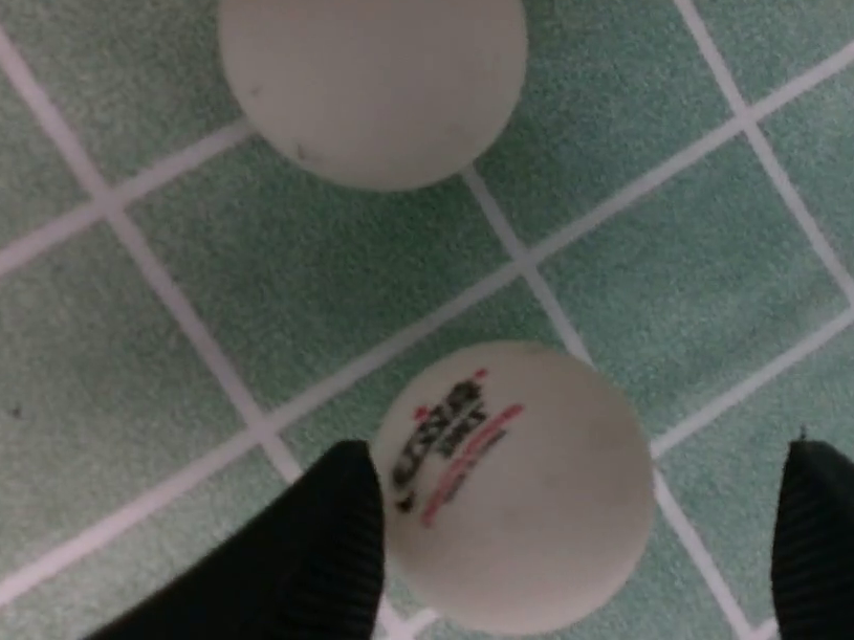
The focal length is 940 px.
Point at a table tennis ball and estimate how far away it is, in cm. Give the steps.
Position in the image: (370, 4)
Edge pixels: (219, 38), (525, 38)
Size in the image = 525 - 219 = 306 px
Real size ~ 3.9 cm
Distance = focal length * real size / size in the image = 940 * 3.9 / 306 = 12.0 cm
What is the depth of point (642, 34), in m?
0.162
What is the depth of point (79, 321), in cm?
13.7
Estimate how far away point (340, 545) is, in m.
0.097
